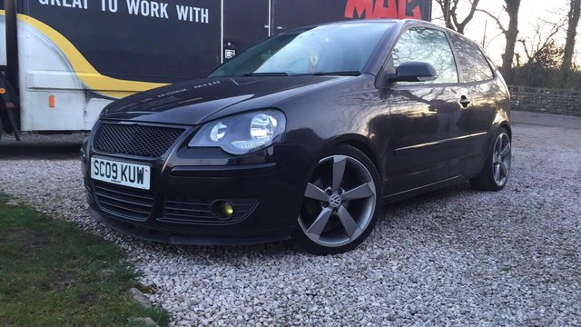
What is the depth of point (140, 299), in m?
2.742
